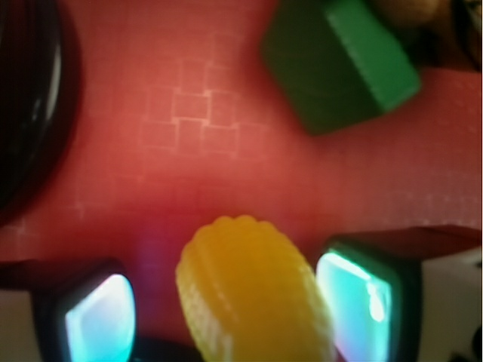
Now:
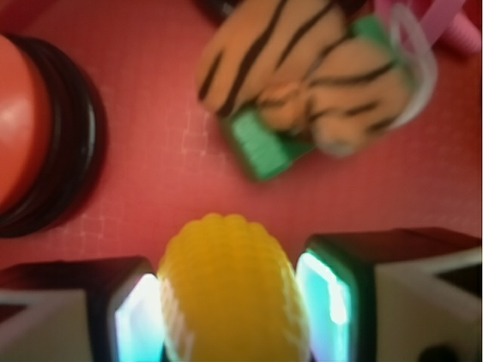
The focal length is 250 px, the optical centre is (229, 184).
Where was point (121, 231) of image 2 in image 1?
[111, 224]
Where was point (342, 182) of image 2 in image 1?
[424, 137]
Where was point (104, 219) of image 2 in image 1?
[82, 207]
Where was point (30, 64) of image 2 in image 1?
out of view
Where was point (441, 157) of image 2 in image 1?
out of view
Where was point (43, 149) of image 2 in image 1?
out of view
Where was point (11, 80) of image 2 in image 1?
out of view
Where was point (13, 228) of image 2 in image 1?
out of view
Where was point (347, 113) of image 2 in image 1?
out of view
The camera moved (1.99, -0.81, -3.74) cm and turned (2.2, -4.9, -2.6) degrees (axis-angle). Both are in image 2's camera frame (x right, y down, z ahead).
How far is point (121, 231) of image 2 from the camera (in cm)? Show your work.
Same point in image 1: (111, 224)
Lens distortion: small
Without the rotation = (111, 224) rotated by (-2.2, 4.9, 2.6) degrees = (134, 228)
Shift in x = 134 - 121 = 13 px
Pixels from centre = 134 - 229 = -95 px
Depth = (focal length * move right - pixels from centre * move ahead) / shift = (250 * 1.99 - (-95) * (-3.74)) / 13 = (497.5 - 355.3) / 13 = 142.2 / 13 = 10.9 cm
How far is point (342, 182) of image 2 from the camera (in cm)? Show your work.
Same point in image 1: (424, 137)
Lens distortion: too large to triangulate
Estimated depth ≈ 10.8 cm
